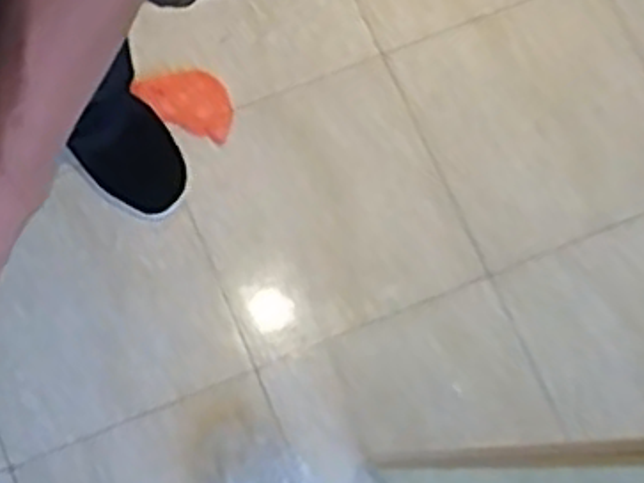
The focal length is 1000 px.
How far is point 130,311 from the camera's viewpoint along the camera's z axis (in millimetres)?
1104

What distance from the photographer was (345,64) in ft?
4.012

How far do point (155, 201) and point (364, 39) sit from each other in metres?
0.329

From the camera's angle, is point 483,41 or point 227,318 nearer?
point 227,318

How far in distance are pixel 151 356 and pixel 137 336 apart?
27 mm

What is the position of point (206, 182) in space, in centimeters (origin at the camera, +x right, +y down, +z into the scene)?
(-13.5, -6.9, 116.2)

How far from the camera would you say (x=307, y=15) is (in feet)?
4.038

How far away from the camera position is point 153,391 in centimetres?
108.3

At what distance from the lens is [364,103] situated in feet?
3.983

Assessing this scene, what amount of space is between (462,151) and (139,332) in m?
0.432

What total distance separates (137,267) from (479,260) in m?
0.387

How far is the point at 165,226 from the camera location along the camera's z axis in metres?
1.138

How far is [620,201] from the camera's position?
1218mm

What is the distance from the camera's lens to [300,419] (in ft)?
3.617

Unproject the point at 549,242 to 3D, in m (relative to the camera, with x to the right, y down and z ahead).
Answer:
(0.248, 0.000, 1.198)

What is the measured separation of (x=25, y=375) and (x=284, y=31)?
0.517m

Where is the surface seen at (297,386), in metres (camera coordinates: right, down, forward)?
(-0.030, 0.159, 1.117)

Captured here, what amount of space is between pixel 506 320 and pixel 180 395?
369 millimetres

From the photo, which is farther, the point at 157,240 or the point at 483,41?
the point at 483,41

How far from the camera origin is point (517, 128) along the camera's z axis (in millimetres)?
1230
